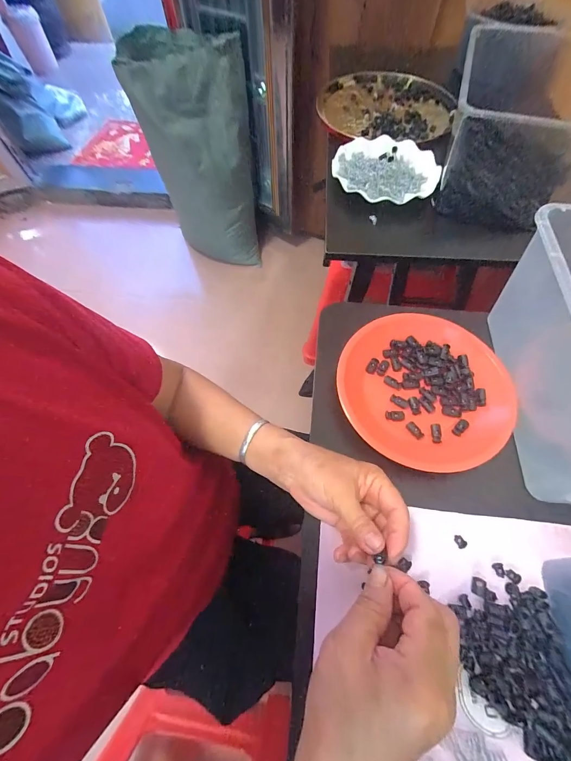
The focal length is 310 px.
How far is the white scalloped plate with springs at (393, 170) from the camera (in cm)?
55.4
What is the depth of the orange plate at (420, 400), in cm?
36.2
